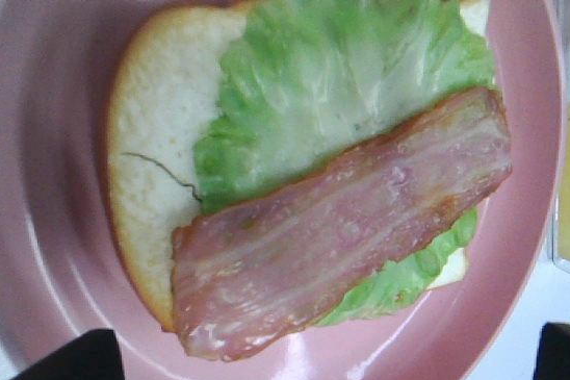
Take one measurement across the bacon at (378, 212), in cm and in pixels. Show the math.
Physical size: about 12.7 cm
Opposite edges: (173, 311), (509, 150)
Size in pixels = sqrt((509 - 173)^2 + (311 - 150)^2) = 373 px
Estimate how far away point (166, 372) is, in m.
0.171
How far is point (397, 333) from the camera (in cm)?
22.5
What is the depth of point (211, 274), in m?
0.144
